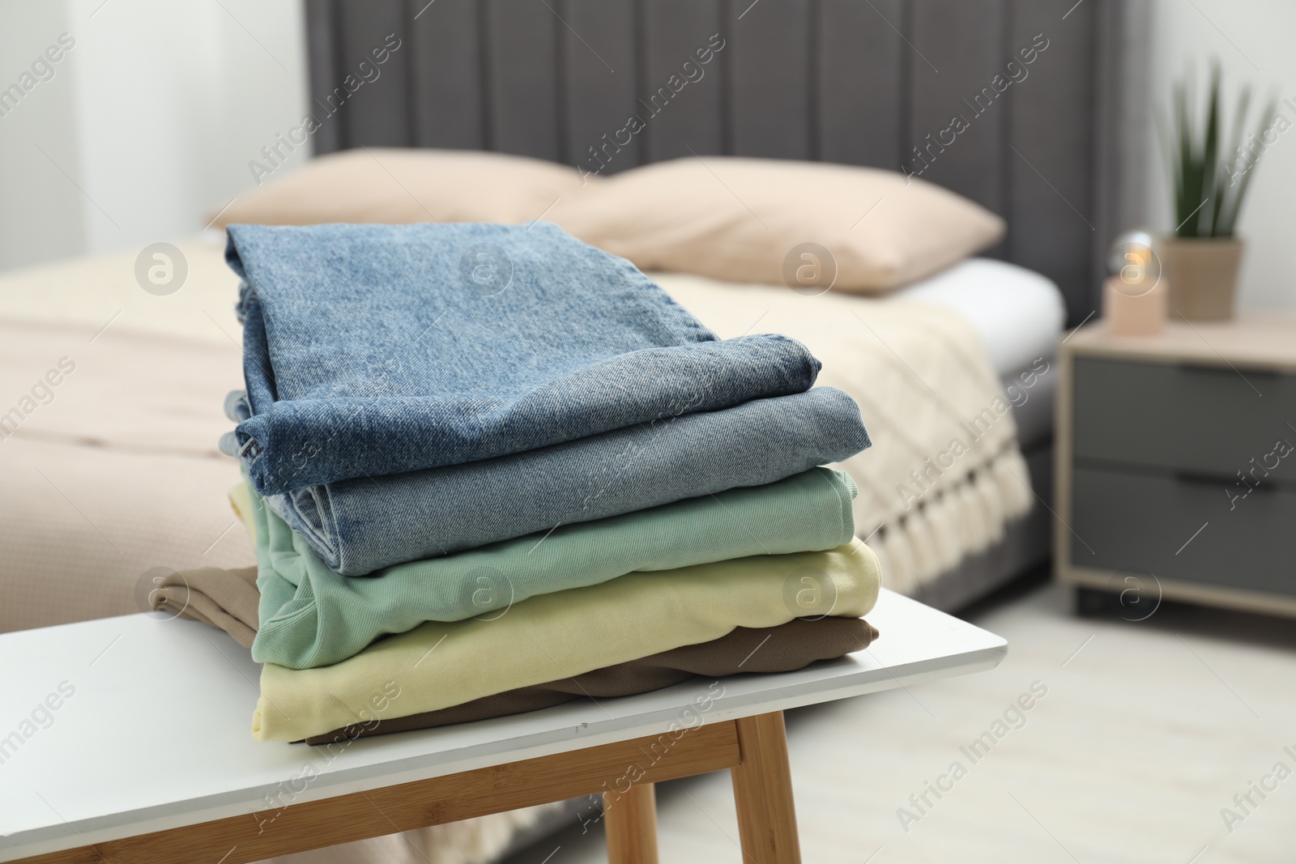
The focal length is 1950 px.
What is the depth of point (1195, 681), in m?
2.16
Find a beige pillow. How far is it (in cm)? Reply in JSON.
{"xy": [781, 222], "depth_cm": 235.2}
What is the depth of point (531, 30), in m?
2.89
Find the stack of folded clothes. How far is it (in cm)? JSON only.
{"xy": [515, 482], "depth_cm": 113.2}
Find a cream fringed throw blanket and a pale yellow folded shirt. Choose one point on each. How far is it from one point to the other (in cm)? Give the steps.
Cream fringed throw blanket: at (905, 416), depth ≈ 211.5 cm
Pale yellow folded shirt: at (563, 639), depth ≈ 113.3 cm
Gap across the image ≈ 35.6 cm
Depth gap = 211.5 − 113.3 = 98.2 cm
Straight-line distance = √(gap across the image² + depth gap²) = √(35.6² + 98.2²) = 104.5 cm
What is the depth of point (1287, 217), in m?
2.43
